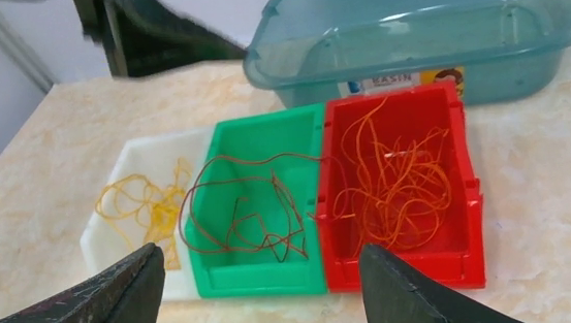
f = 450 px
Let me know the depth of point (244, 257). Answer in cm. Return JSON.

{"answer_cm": 44.4}

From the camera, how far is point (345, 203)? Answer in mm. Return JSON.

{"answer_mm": 385}

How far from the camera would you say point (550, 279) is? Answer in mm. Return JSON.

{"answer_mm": 341}

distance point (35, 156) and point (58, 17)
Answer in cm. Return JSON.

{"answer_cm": 26.1}

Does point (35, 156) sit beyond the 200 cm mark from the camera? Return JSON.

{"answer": false}

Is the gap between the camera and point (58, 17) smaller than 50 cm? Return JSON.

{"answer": false}

